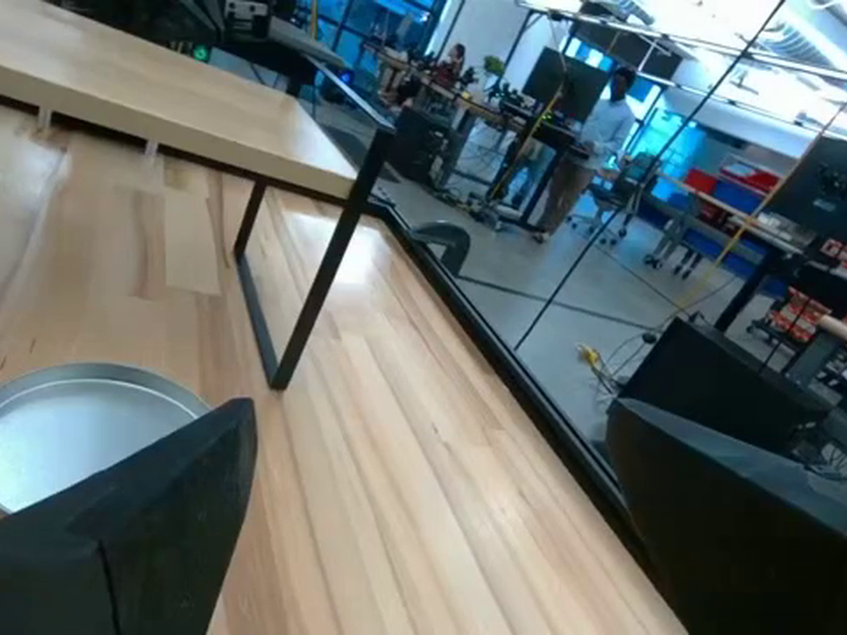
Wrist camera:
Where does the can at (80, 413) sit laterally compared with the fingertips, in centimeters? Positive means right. -10.3
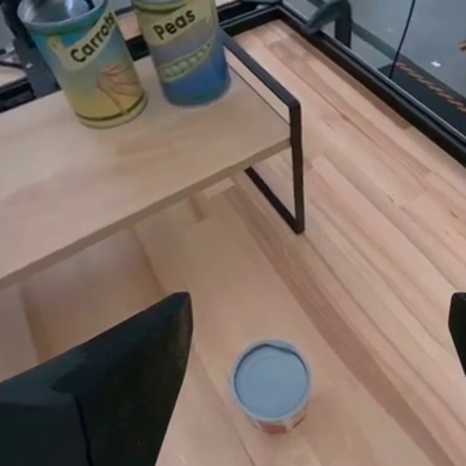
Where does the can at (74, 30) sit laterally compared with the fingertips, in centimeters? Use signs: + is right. -17.3
